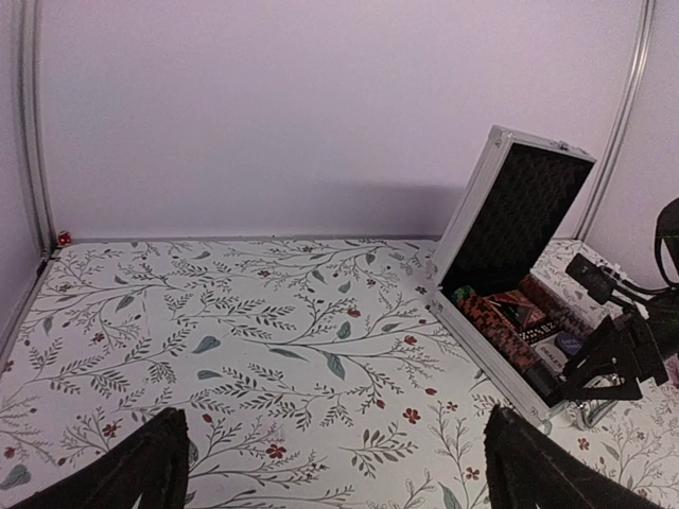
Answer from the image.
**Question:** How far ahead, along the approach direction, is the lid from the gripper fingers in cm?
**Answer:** 31.8 cm

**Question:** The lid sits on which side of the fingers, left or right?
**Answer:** right

